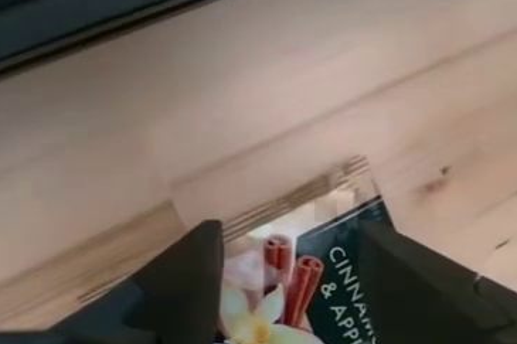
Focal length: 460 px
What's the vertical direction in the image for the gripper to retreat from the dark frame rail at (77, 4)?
down

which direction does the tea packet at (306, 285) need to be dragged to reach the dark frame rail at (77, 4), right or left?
left

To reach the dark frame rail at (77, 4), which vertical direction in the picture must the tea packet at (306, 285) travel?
up

